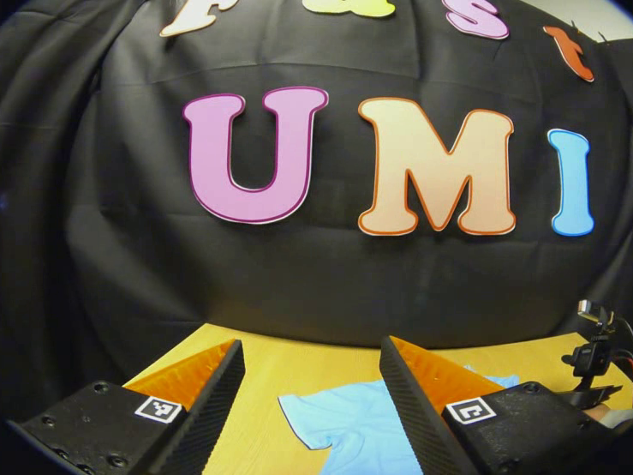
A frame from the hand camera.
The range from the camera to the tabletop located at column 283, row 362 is 518 mm.
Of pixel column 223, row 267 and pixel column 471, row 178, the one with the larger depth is pixel column 223, row 267.
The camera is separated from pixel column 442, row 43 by 433 mm.
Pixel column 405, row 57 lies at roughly 447 mm from the camera.
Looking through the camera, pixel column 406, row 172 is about 465 mm away.
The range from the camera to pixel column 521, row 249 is 464 mm.
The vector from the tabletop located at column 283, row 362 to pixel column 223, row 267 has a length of 262 mm.
